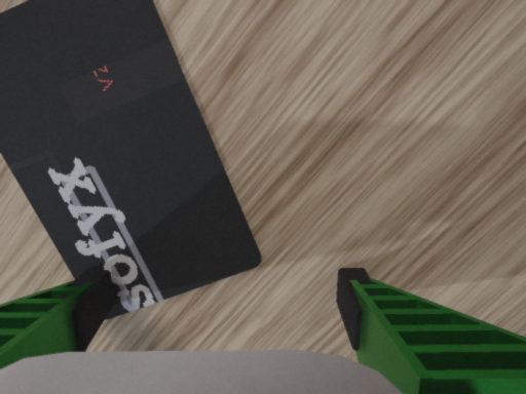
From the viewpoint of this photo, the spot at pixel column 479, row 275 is 12.0 cm away.
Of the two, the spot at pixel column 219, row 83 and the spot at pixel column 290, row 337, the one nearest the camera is the spot at pixel column 219, row 83.
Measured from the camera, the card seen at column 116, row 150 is 10.7 cm away.
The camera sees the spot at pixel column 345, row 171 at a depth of 11.0 cm.
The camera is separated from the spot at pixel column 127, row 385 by 4.6 cm.
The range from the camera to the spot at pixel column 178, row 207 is 11.2 cm.
